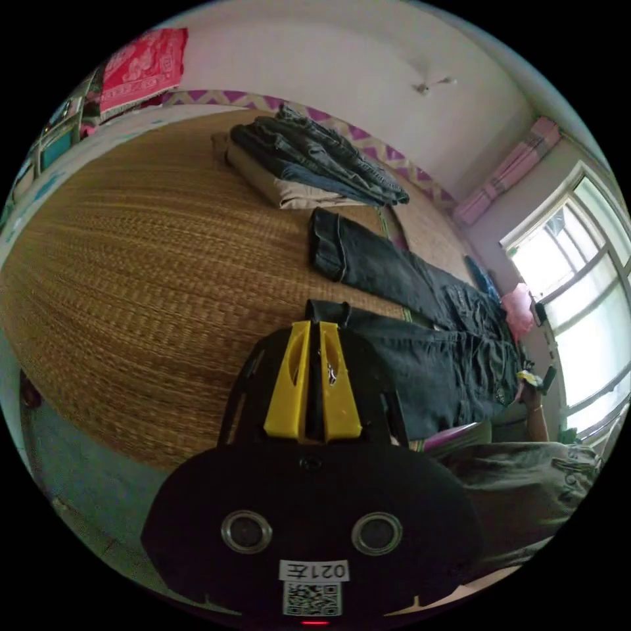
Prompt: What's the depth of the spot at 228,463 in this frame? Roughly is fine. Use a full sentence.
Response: The distance between the lens and the spot at 228,463 is 0.04 m.

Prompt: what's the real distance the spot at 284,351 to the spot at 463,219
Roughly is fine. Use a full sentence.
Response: From the spot at 284,351 to the spot at 463,219 it is 2.42 m.

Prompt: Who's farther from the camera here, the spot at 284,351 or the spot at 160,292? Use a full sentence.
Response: Comparing the spot at 160,292 and the spot at 284,351, the more distant object is the spot at 160,292.

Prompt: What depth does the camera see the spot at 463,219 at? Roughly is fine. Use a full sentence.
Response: The spot at 463,219 lies at roughly 1.50 m from the camera.

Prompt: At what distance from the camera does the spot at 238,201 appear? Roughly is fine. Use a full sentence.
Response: From the viewpoint of this photo, the spot at 238,201 is 0.26 m away.

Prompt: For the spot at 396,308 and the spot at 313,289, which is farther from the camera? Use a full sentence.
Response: Between the spot at 396,308 and the spot at 313,289, the one lying at greater depth is the spot at 396,308.

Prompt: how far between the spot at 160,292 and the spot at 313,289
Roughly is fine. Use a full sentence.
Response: The spot at 313,289 lies at a distance from the spot at 160,292 of about 0.18 m.

